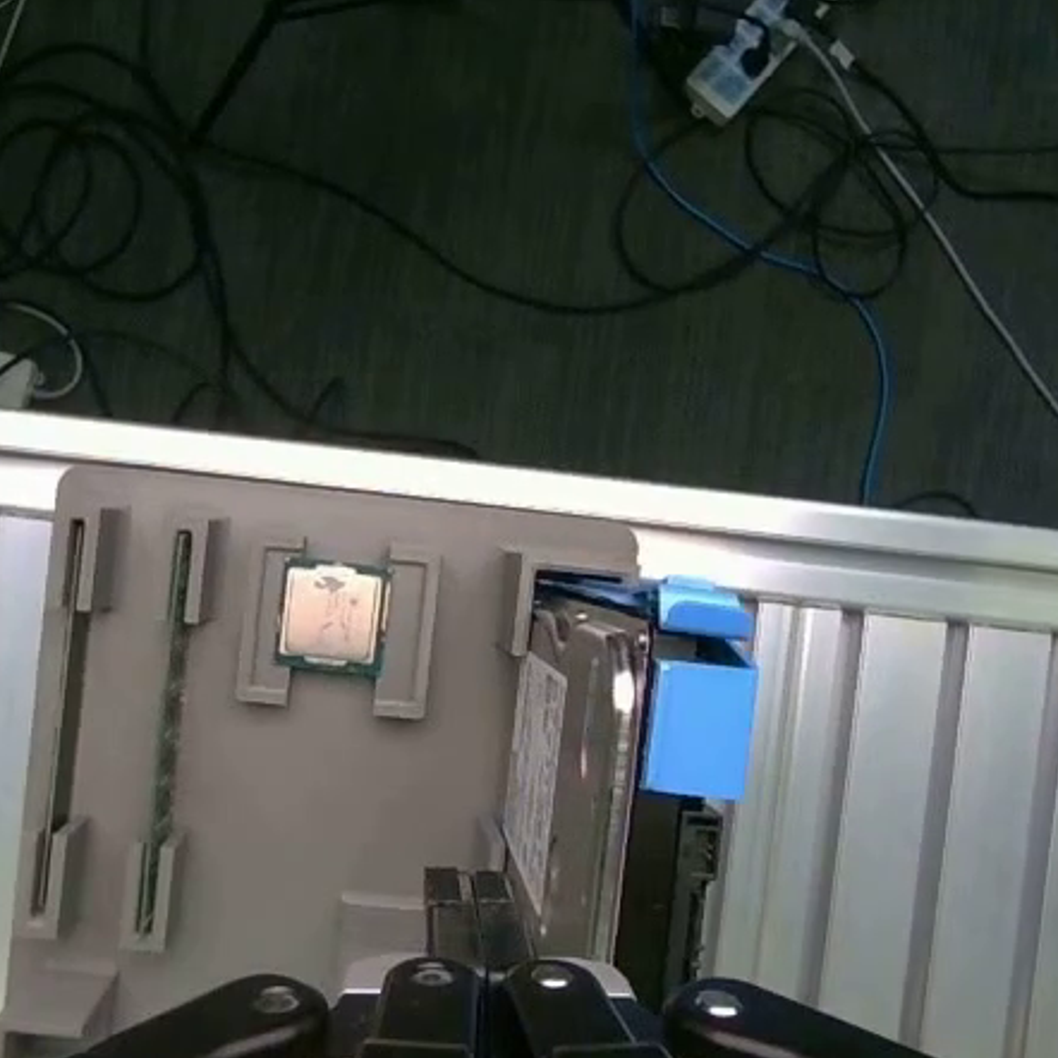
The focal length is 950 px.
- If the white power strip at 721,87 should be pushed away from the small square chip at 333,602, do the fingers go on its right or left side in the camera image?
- Left.
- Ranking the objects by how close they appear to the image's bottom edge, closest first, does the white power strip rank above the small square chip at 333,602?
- No.
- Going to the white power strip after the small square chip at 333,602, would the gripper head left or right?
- Right.
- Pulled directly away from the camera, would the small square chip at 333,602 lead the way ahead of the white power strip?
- No.
